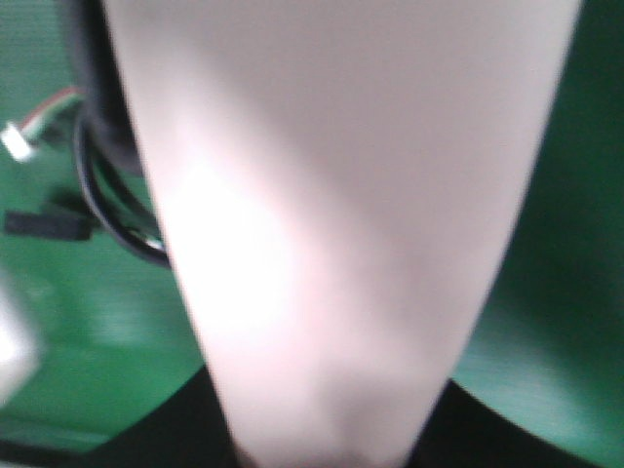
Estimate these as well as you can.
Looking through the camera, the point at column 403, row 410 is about 7 cm away.
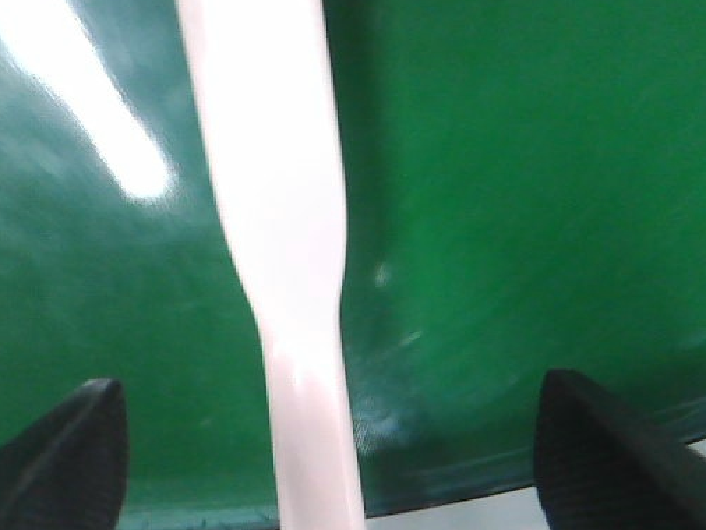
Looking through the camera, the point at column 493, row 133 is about 26 cm away.
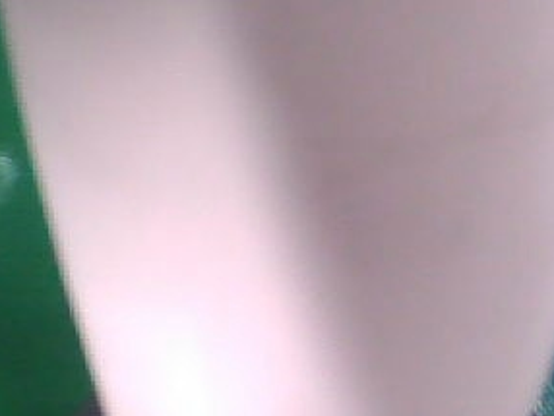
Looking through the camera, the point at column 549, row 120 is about 9 cm away.
